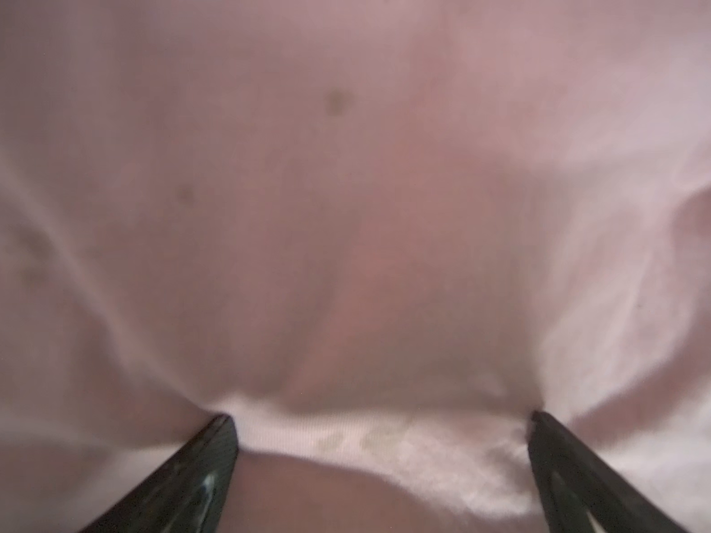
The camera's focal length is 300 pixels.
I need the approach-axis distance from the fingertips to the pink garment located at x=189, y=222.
1.9 cm
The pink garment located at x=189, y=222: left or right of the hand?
left
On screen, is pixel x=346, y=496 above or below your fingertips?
below
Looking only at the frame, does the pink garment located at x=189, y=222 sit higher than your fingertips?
yes
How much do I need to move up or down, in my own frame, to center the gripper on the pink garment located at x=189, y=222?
up by 5.9 cm
